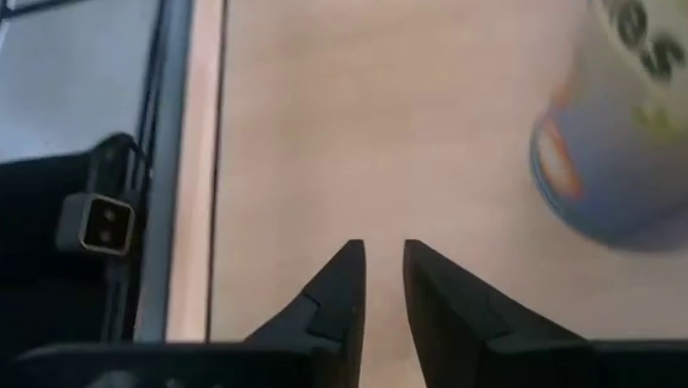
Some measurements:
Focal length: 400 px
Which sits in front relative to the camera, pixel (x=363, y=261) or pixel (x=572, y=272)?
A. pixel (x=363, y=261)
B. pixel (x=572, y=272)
A.
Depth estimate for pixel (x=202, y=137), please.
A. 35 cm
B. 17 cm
B.
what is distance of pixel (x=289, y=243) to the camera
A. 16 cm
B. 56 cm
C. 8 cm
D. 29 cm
A.
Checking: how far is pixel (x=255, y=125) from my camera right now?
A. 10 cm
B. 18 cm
B.
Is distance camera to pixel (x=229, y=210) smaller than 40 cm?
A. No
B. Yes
B.
